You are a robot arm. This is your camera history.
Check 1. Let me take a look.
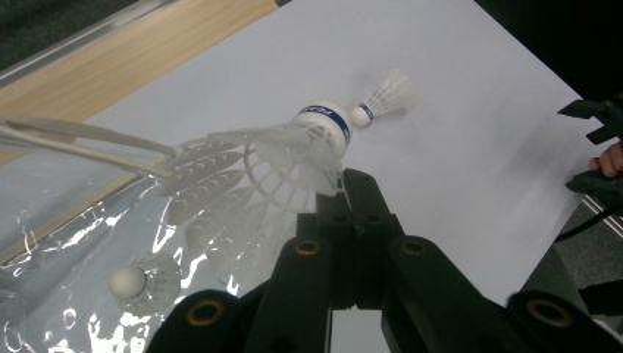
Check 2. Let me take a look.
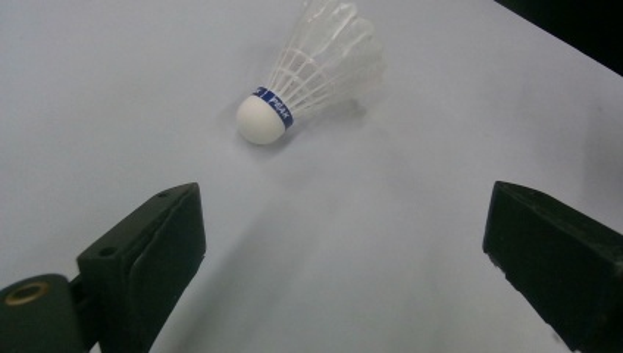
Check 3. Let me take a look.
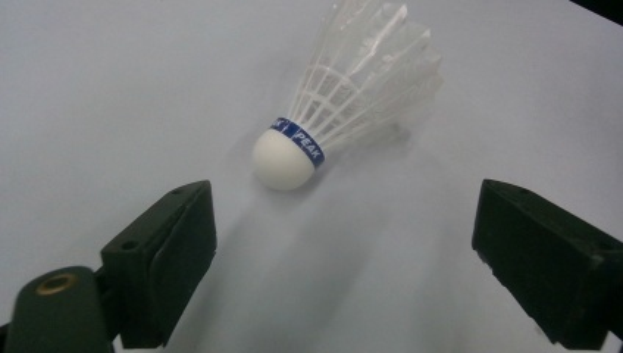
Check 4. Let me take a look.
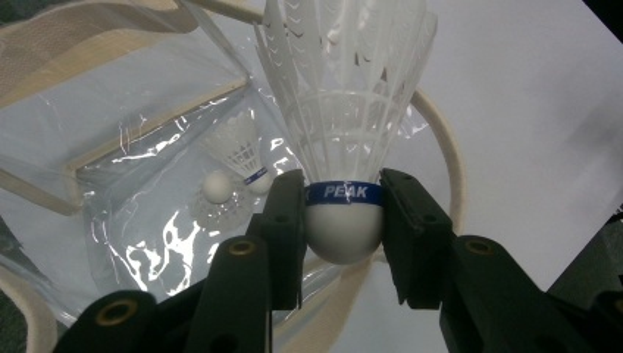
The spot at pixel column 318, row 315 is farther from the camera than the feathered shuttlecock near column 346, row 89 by 8.0 centimetres.
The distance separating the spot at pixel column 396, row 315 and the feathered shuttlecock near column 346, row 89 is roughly 31.7 centimetres.
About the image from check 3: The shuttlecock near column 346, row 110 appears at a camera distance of 12.4 centimetres.
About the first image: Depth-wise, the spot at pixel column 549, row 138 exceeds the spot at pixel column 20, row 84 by 9.6 centimetres.
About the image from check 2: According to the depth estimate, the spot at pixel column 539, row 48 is 31.3 centimetres from the camera.
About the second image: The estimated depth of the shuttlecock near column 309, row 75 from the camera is 16.1 centimetres.
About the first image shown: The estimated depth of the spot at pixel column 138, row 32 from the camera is 42.7 centimetres.
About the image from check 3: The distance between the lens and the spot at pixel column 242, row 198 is 13.1 centimetres.
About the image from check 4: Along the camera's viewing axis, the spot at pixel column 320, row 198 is 9.0 centimetres out.
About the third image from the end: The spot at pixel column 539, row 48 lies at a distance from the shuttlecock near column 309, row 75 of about 28.3 centimetres.
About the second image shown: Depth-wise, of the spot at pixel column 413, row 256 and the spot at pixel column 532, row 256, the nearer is the spot at pixel column 532, row 256.
